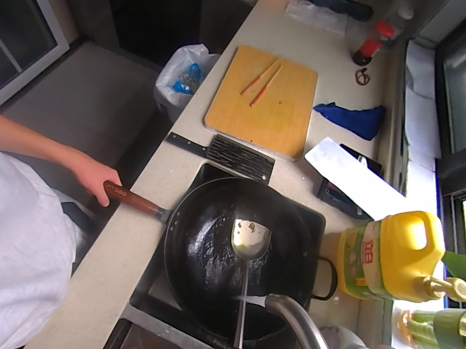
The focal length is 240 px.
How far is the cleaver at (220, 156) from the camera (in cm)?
65.6
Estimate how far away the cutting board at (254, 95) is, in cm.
76.5
